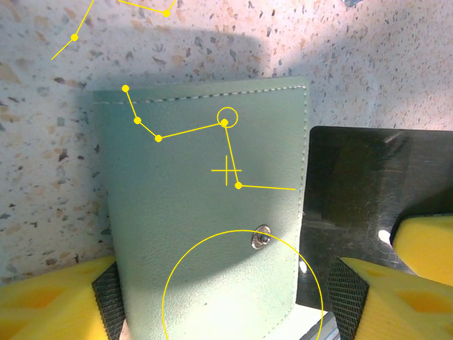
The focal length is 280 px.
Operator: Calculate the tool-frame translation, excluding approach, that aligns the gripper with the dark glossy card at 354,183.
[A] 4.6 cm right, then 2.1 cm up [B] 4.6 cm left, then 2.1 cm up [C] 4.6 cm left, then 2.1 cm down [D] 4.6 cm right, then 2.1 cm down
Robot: A
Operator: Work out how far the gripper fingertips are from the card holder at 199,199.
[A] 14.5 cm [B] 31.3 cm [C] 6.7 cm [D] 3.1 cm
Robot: D
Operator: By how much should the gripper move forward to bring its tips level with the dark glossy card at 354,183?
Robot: 2.3 cm.
